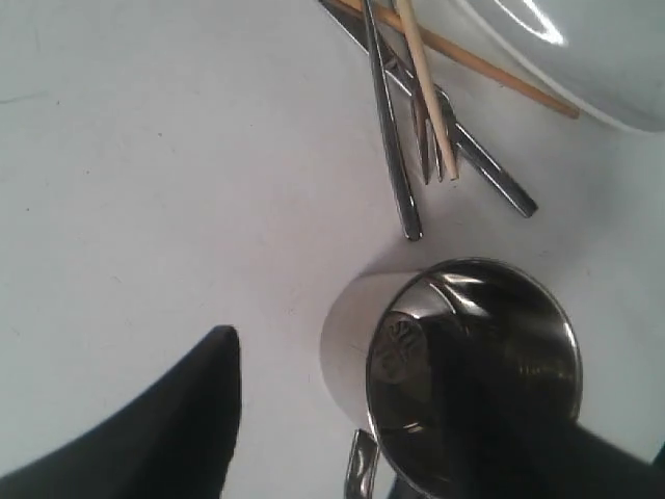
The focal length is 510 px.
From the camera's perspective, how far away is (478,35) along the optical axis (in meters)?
0.284

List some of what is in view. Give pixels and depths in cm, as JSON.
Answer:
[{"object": "chopstick", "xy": [421, 73], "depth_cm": 25.5}, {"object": "fork", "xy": [423, 149], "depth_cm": 26.3}]

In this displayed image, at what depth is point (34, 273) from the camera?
0.212m

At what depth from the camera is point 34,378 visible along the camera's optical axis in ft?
0.680

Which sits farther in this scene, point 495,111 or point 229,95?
point 495,111

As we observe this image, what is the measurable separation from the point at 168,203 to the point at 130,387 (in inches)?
3.14

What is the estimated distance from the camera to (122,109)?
229mm

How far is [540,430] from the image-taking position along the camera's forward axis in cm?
7.6

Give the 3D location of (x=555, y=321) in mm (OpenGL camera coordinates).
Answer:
(82, -35, -190)

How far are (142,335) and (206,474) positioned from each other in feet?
0.459

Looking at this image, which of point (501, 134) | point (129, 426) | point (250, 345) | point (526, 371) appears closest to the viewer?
point (129, 426)

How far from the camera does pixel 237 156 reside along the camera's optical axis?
24.1cm

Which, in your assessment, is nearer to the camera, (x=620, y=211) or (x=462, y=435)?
(x=462, y=435)

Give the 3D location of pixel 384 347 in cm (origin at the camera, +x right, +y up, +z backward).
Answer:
(2.6, -5.8, -24.6)

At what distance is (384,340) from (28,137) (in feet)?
0.595

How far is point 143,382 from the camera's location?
0.217 metres

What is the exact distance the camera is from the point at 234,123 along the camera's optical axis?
0.795 ft

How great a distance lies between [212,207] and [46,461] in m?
0.172
